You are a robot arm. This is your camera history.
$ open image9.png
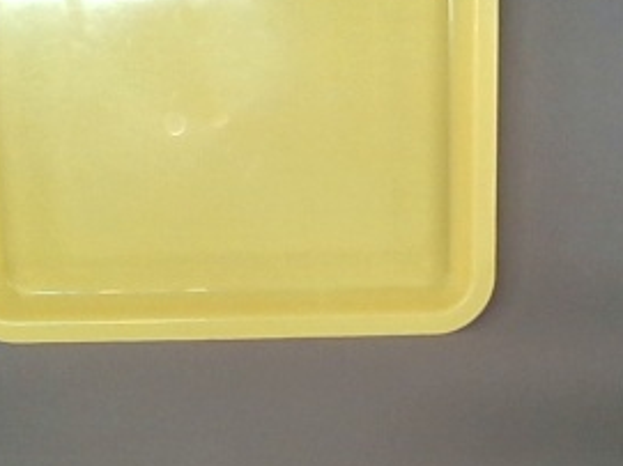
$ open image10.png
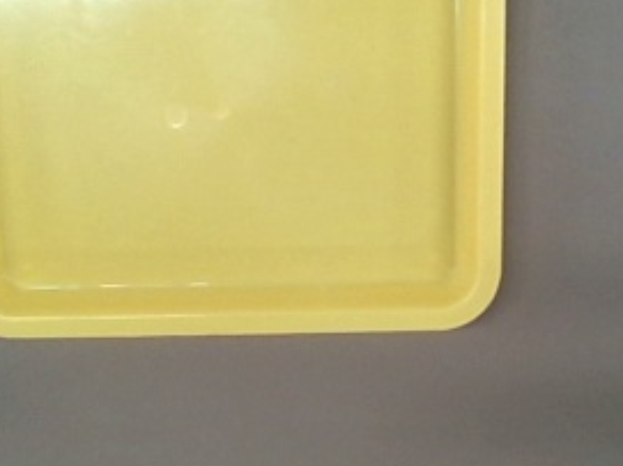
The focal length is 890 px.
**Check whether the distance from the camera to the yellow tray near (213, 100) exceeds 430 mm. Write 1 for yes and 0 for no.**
1

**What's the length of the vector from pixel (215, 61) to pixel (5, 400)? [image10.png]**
Approx. 260 mm.

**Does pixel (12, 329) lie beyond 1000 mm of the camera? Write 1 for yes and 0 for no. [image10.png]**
0

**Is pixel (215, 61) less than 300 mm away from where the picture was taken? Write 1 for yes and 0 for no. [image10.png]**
0

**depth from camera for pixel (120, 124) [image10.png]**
Approx. 552 mm.

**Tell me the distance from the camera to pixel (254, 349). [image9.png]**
Approx. 580 mm.

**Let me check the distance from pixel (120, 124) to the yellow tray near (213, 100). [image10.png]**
Approx. 59 mm.

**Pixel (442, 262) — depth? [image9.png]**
Approx. 567 mm.

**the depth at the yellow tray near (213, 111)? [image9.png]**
Approx. 557 mm.

